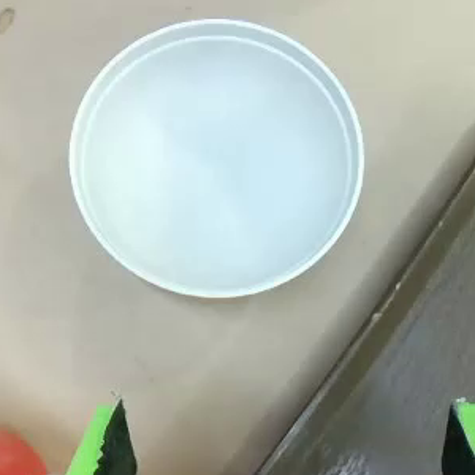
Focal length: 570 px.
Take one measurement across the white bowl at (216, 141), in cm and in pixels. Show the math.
Actual size ≈ 11.3 cm
Edges: (70, 159), (361, 159)
Size in pixels = 361 - 70 = 291 px
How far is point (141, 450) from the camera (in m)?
0.237
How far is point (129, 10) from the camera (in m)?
0.268
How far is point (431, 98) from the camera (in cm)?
28.2
